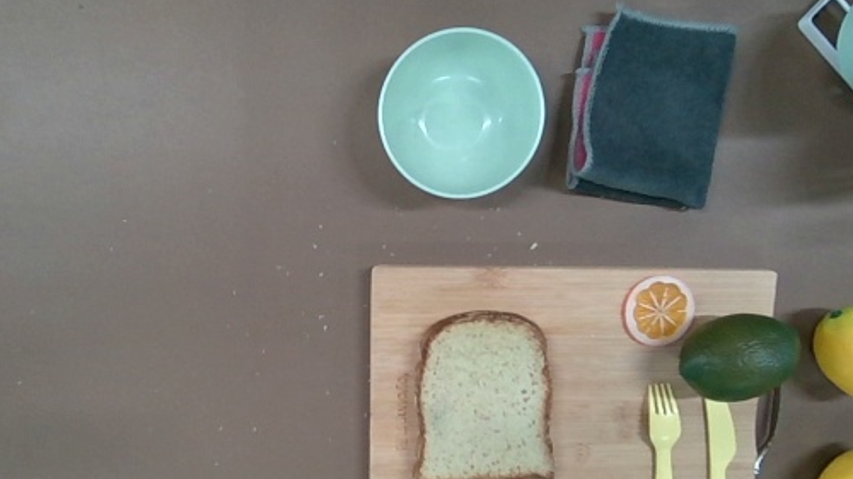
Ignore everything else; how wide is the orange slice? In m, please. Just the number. 0.057
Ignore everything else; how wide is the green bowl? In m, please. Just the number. 0.118
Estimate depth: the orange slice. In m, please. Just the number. 0.529
